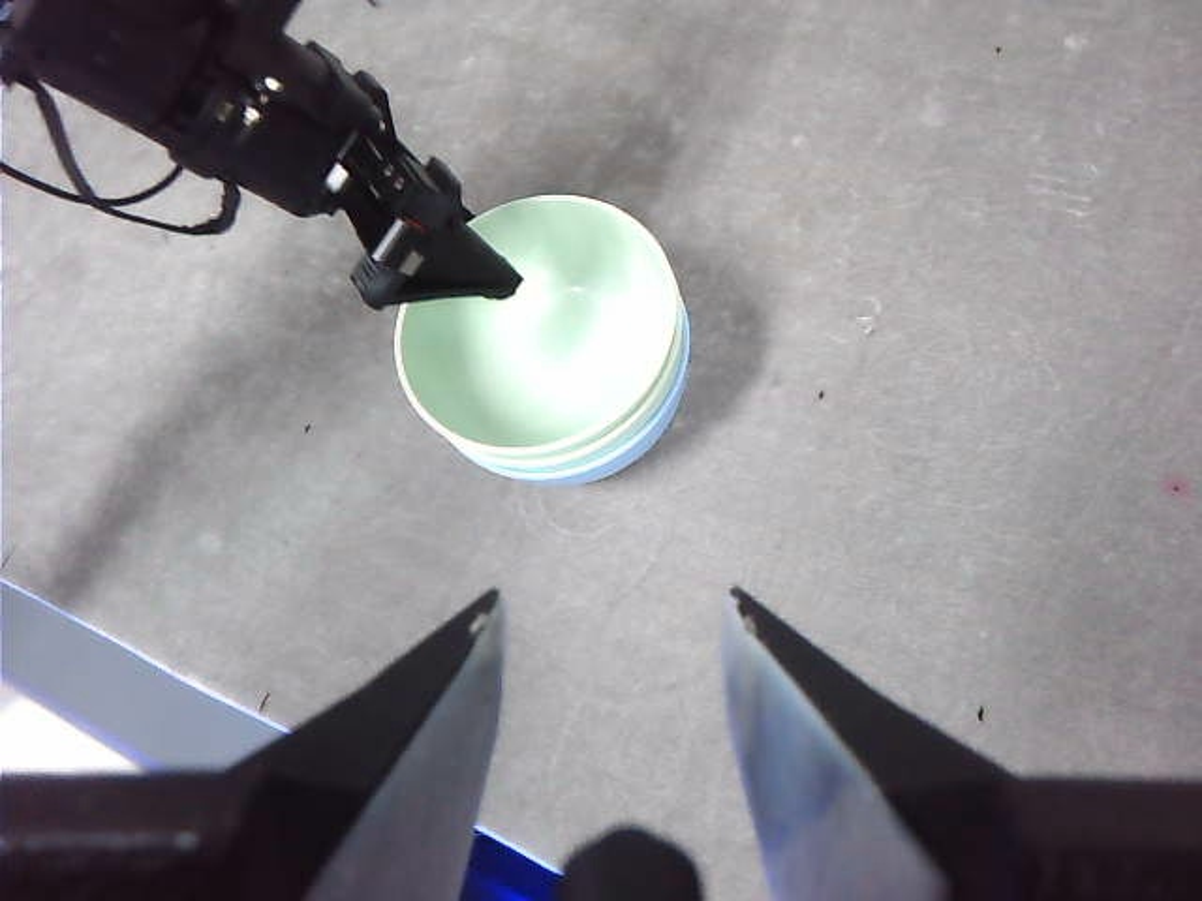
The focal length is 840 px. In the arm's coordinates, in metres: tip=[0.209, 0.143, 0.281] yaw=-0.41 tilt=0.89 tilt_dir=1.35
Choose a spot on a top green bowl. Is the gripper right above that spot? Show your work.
Top green bowl: at (536, 370)
Where the gripper would land: (752, 797)
Gap right in the picture ~ -0.098 m
Gap up in the picture ~ 0.211 m
Picture right, in the arm's axes = (cos(yaw), sin(yaw)) = (cos(-0.41), sin(-0.41)) = (0.917, -0.399)
Picture up, in the arm's axes = (-sin(yaw), cos(yaw)) = (0.399, 0.917)
Move = gap right * picture right + gap up * picture up = -0.098 * (0.917, -0.399) + 0.211 * (0.399, 0.917) = (-0.006, 0.233) m
Target = tip + move = (0.209, 0.143) + (-0.006, 0.233) = (0.203, 0.376) m
Length of the move = sqrt((-0.006)**2 + 0.233**2) = 0.233 m
Lined up (within 0.02 m)? 0.233 >= 0.02, so no
